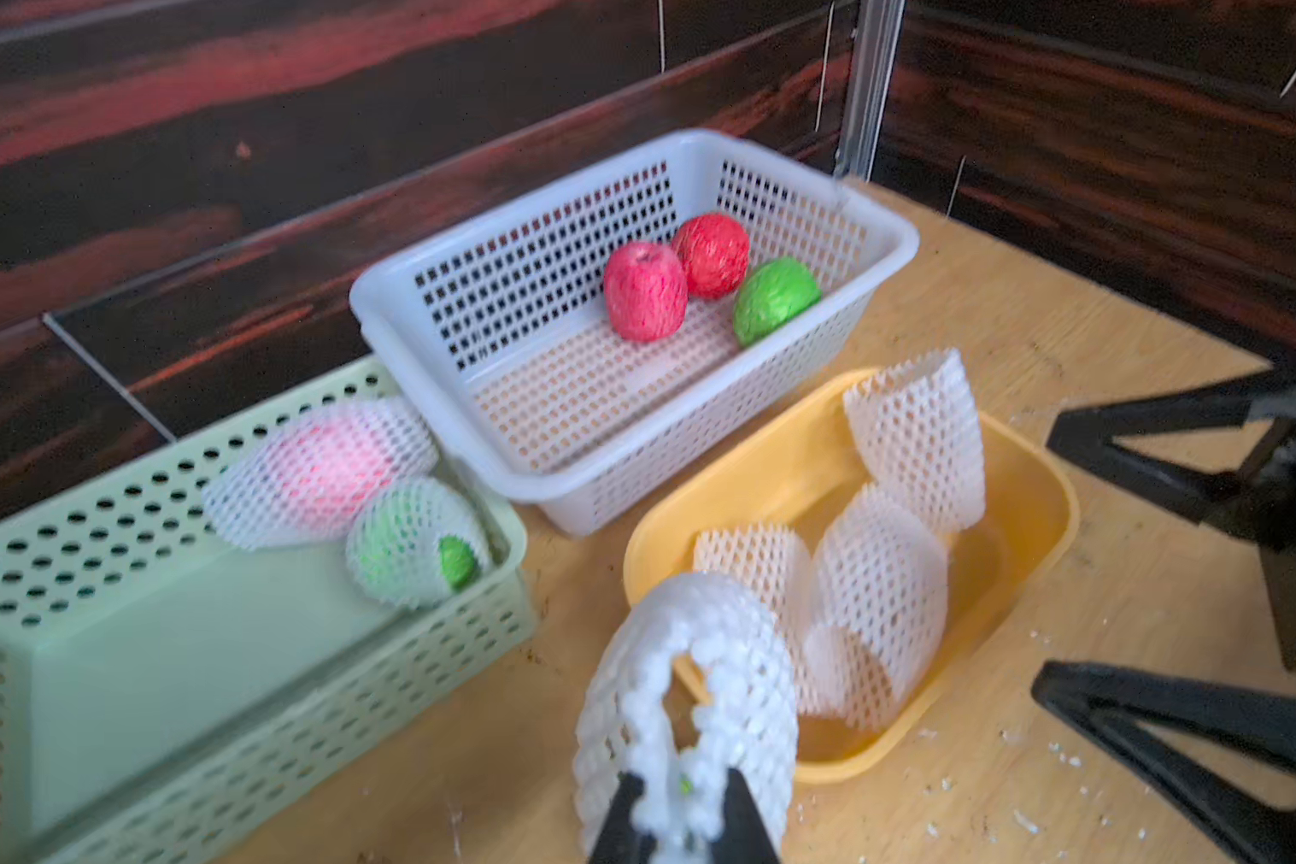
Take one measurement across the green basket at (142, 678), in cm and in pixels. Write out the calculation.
Physical size ≈ 21.5 cm
Opposite edges: (15, 516), (239, 839)
Apparent size = √((239 − 15)² + (839 − 516)²) = 393 px
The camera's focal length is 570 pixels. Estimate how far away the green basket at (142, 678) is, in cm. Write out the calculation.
Depth = focal length × physical size / apparent size = 570 × 21.5 / 393 = 31.2 cm
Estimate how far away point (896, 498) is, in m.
0.36
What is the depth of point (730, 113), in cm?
56.0
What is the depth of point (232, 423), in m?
0.36
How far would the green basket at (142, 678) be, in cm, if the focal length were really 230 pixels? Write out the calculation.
Depth = focal length × physical size / apparent size = 230 × 21.5 / 393 = 12.6 cm
